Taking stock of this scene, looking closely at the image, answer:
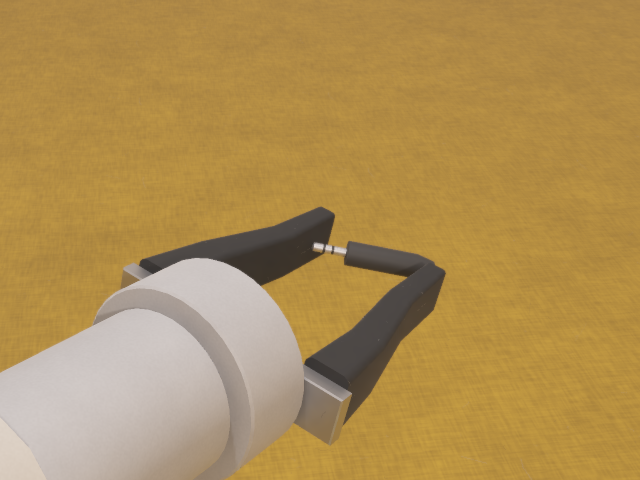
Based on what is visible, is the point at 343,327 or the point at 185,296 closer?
the point at 185,296

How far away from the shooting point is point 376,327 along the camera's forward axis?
33.6cm

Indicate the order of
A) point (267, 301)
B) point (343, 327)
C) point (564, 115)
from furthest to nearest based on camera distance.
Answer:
1. point (564, 115)
2. point (343, 327)
3. point (267, 301)

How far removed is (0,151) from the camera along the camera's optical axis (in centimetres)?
101.0

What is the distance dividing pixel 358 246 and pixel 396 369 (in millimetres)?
320

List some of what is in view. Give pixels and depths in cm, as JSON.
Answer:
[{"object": "plug", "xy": [376, 258], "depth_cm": 39.5}]

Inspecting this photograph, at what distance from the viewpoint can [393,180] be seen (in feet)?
3.218

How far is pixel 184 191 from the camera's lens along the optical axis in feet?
3.093

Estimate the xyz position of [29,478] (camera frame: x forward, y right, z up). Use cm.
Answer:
(22.5, -6.5, -5.3)

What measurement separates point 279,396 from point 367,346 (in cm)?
4.1

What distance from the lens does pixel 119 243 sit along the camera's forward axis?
84.9cm

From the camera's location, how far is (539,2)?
1.604m

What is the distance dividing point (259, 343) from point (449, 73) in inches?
40.55

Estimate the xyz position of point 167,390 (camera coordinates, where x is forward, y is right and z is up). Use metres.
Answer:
(0.268, -0.041, -0.040)

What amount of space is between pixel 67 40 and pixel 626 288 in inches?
33.30

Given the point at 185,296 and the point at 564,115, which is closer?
the point at 185,296

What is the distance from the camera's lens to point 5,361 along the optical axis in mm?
693

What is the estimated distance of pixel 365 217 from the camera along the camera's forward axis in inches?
35.74
